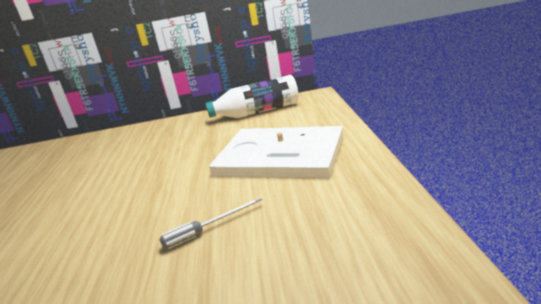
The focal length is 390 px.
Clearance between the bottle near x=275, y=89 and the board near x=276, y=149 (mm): 81
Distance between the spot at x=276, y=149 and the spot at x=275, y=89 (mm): 210
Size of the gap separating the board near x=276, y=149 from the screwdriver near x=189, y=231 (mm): 63
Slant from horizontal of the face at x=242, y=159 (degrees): 0
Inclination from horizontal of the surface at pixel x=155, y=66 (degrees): 90
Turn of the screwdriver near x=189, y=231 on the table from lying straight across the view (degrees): 29
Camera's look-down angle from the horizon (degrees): 26
